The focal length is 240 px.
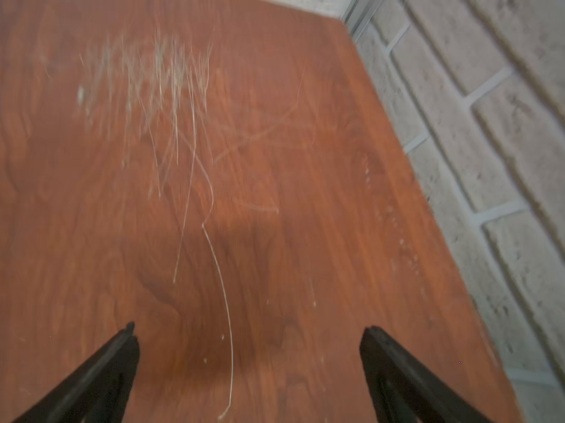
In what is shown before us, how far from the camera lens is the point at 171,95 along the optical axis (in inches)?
7.81

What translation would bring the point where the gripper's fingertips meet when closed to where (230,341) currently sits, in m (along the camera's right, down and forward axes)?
(-0.022, 0.027, 0.053)

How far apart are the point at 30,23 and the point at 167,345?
0.26 metres

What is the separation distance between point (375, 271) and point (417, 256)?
56mm

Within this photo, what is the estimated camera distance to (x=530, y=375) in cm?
26.4

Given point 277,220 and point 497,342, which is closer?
point 277,220

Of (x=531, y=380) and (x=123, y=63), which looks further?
(x=531, y=380)

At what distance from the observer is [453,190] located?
1.016ft

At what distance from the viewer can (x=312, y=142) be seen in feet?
0.82

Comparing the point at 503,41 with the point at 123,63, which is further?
the point at 503,41

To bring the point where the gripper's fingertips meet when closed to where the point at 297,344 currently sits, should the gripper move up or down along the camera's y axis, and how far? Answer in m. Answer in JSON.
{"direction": "down", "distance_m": 0.036}

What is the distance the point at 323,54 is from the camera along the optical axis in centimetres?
32.3

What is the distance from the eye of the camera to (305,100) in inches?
10.66

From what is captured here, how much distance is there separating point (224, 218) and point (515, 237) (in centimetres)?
28.8

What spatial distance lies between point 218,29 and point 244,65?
0.05 metres

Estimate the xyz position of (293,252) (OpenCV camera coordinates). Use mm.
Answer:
(7, 30, 192)

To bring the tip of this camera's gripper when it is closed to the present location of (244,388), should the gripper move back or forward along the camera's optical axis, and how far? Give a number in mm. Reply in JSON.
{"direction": "forward", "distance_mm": 48}

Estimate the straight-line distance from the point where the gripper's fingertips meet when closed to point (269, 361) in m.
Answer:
0.07

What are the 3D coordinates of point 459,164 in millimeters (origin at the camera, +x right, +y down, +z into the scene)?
(200, -51, 302)

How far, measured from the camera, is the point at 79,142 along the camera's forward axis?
5.97 inches

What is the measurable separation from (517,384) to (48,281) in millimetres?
410

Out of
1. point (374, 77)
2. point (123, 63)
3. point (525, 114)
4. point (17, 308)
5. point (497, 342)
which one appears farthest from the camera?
point (374, 77)

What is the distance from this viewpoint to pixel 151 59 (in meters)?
0.20

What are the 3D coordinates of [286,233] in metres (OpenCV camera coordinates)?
(0.002, 0.017, 0.196)

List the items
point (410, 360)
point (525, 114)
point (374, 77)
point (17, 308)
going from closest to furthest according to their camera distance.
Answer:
1. point (410, 360)
2. point (17, 308)
3. point (525, 114)
4. point (374, 77)

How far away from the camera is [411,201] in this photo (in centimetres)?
27.6

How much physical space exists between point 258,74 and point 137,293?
0.756ft
